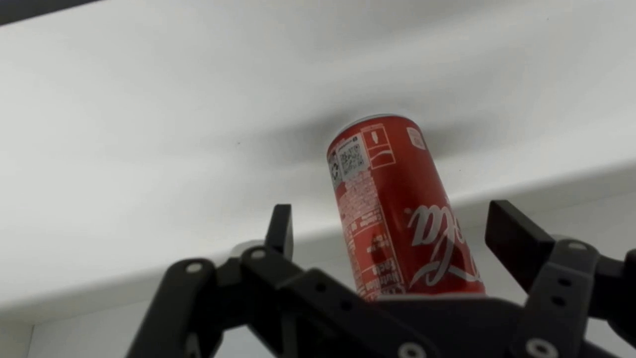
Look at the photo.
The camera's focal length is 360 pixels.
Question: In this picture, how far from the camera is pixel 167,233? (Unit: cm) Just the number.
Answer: 27.4

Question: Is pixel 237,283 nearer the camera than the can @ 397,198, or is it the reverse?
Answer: pixel 237,283

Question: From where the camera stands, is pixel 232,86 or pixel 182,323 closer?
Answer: pixel 182,323

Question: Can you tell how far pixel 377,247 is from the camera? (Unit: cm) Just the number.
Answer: 16.8

